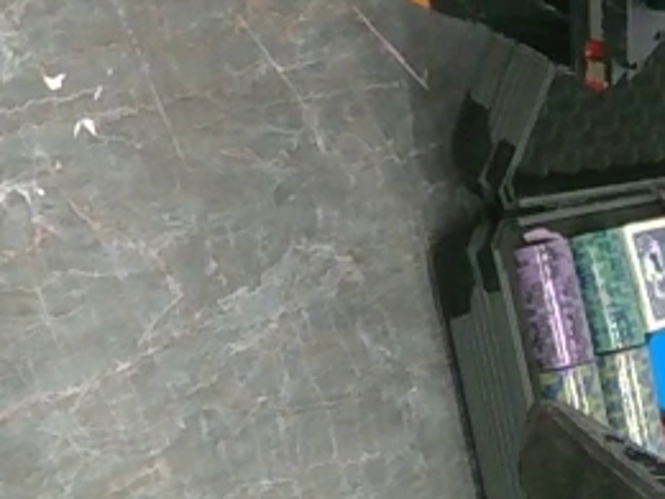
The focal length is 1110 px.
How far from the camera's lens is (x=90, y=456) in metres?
0.465

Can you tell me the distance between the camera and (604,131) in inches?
26.41

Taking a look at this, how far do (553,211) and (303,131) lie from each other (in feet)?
0.504

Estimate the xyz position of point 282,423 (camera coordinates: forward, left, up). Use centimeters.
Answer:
(54.4, 2.6, -8.6)

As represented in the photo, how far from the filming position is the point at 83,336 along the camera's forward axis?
0.473m

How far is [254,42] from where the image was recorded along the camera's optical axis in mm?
576

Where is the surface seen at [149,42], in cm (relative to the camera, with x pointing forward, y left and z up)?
(52.7, 8.9, 9.9)

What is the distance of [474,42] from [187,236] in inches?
10.59

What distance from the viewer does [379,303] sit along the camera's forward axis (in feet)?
1.988

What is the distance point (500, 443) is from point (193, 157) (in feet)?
0.768

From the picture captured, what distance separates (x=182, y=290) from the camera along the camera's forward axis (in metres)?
0.516

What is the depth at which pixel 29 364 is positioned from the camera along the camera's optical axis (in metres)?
0.453

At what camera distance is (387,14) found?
65.3 cm

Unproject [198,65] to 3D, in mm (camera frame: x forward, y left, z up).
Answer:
(546, 68, 91)

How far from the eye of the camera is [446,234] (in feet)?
2.139
